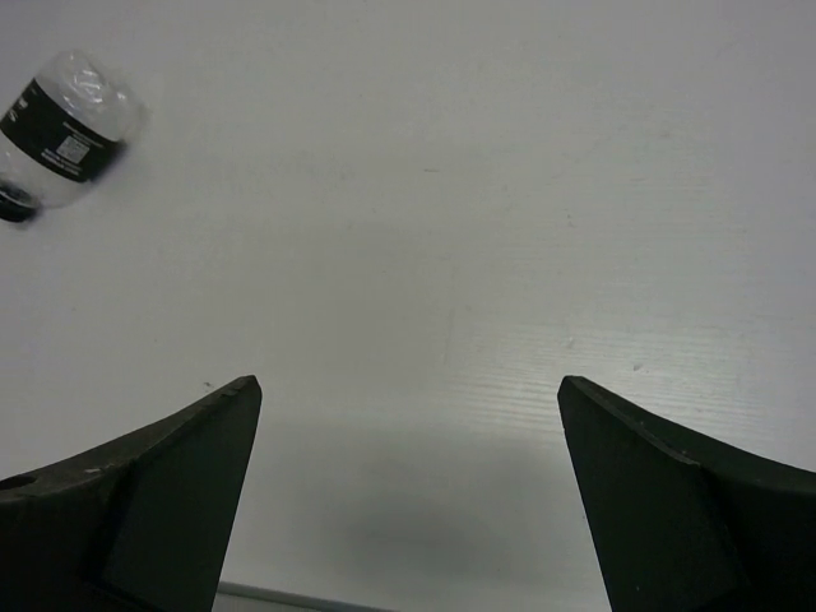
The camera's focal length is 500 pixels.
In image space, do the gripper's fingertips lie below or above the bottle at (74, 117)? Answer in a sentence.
The gripper's fingertips appear below the bottle at (74, 117) in the 2D image.
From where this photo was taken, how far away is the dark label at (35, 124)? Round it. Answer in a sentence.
I'd estimate 34 centimeters.
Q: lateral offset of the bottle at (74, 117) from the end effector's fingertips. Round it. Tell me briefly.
Should be 23 centimeters to the left.
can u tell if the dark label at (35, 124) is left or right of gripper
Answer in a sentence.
I'm going with left.
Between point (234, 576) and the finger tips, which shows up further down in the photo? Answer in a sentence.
Point (234, 576) is further down in the photo.
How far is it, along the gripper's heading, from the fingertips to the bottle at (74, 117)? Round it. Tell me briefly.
About 25 centimeters along the axis.
